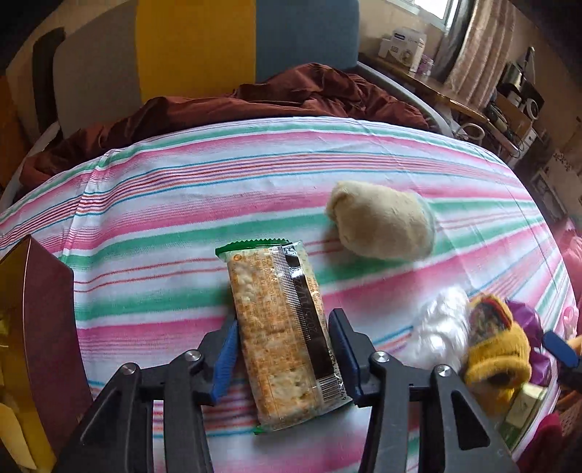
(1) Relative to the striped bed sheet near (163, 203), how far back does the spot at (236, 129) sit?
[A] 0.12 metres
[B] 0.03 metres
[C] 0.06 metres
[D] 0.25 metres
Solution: [C]
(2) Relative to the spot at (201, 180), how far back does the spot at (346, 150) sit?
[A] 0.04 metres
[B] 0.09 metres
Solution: [A]
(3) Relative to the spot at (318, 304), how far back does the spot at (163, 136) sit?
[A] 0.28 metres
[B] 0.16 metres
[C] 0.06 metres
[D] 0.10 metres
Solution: [D]
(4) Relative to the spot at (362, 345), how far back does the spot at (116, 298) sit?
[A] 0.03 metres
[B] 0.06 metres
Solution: [A]
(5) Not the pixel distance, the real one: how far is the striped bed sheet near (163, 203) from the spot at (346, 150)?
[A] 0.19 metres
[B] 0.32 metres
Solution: [A]
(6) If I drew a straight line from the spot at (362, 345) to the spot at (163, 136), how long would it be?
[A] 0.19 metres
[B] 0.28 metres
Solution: [B]
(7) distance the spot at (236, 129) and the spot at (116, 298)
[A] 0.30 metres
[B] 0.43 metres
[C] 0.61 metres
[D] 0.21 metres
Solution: [D]
